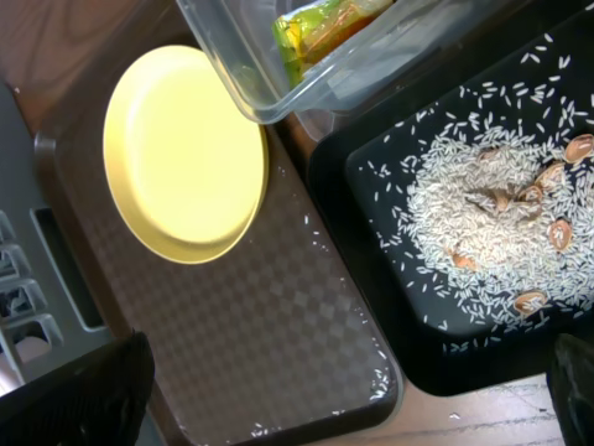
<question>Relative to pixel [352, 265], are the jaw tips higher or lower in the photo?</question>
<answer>lower</answer>
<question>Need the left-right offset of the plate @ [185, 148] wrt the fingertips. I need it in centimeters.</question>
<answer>14.7 left</answer>
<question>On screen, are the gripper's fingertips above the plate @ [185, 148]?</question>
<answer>no</answer>
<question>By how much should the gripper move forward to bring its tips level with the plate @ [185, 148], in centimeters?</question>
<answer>28.4</answer>
